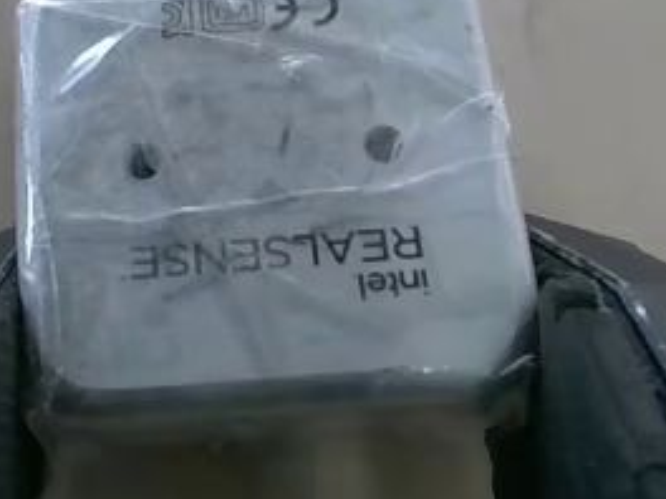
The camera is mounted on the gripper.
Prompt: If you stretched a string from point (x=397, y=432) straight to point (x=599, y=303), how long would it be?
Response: 1.9 cm.

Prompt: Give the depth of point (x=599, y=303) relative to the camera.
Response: 7.9 cm.

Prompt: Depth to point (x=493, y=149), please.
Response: 8.8 cm.

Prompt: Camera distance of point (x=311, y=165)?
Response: 8.4 cm.

